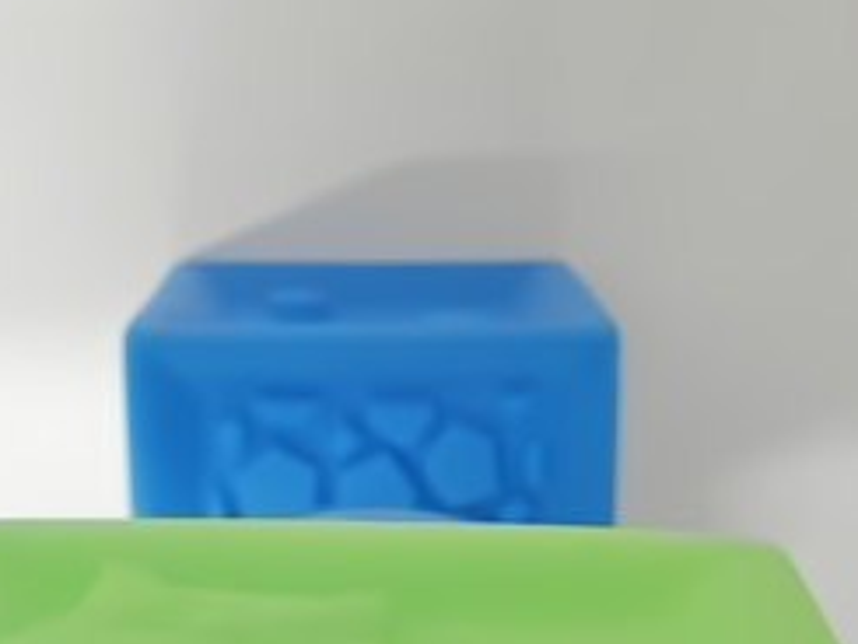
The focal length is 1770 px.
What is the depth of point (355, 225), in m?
0.238
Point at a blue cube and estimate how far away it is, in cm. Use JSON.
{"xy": [376, 390], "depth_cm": 19.5}
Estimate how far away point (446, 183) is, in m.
0.236
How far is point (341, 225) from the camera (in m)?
0.238
